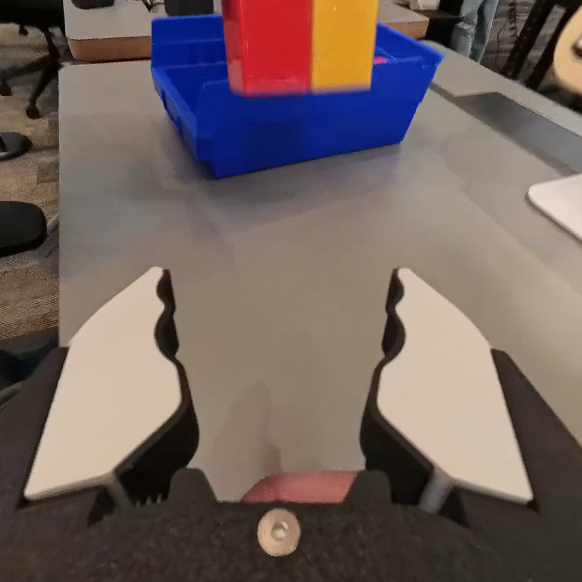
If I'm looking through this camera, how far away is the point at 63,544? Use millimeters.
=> 49 mm.
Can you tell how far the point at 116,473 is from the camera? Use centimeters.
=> 6 cm.
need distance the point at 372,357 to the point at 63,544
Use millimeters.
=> 229 mm.
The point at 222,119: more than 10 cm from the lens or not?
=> Yes.
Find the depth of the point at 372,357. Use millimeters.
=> 258 mm.
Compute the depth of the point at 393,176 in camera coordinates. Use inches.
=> 16 in.
